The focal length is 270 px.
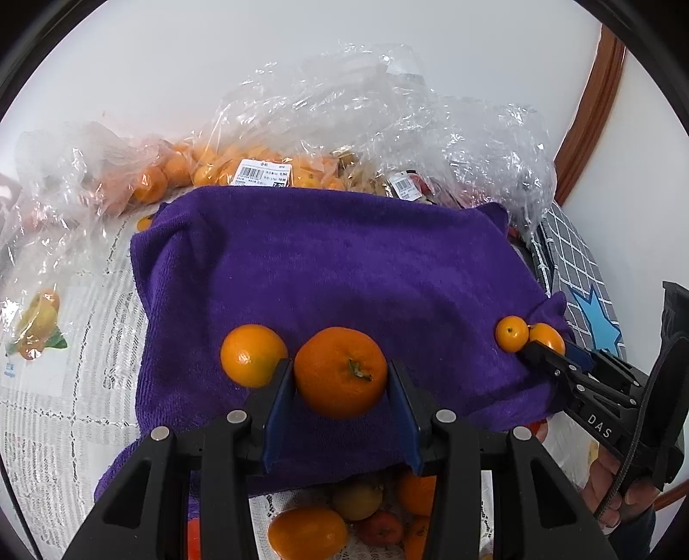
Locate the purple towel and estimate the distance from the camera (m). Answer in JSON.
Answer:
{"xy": [345, 267], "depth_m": 0.211}

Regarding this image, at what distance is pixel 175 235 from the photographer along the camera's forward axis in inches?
5.76

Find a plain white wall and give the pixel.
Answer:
(181,65)

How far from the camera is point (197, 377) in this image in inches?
4.62

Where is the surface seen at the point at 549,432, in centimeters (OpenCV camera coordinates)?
(18.5, 11.8, 15.6)

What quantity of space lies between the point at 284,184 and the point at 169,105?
0.21 metres

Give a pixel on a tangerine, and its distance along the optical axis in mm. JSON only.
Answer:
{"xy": [340, 373], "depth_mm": 99}

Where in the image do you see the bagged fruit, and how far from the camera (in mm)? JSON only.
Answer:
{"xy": [207, 168], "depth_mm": 230}

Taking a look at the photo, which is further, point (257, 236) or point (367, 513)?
point (257, 236)

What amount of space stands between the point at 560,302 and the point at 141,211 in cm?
42.8

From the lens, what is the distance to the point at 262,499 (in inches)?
4.01

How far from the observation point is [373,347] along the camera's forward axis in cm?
11.1

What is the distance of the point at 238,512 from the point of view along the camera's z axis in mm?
40

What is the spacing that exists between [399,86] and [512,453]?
38.3 centimetres

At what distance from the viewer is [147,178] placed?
19.3 centimetres

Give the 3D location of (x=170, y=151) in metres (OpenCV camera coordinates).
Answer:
(-0.198, -0.172, 0.226)

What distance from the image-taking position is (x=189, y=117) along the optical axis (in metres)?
0.23

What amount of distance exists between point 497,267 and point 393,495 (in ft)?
0.82

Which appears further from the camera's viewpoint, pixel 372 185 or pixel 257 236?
pixel 372 185

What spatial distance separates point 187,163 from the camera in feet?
0.76

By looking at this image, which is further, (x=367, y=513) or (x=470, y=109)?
(x=470, y=109)
